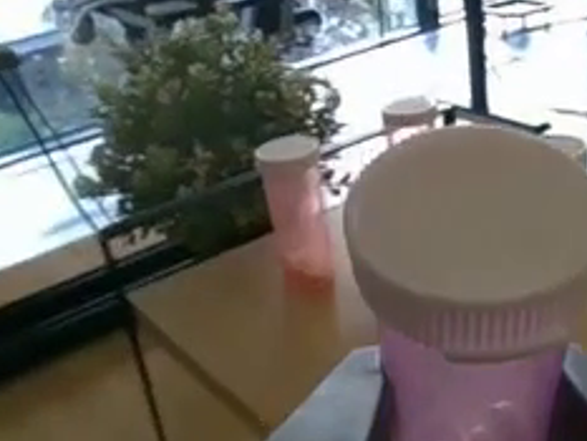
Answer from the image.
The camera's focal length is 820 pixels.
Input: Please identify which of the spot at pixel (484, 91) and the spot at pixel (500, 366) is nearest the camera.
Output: the spot at pixel (500, 366)
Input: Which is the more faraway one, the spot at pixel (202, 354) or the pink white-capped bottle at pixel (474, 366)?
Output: the spot at pixel (202, 354)
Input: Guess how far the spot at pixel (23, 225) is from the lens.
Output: approximately 3.10 meters
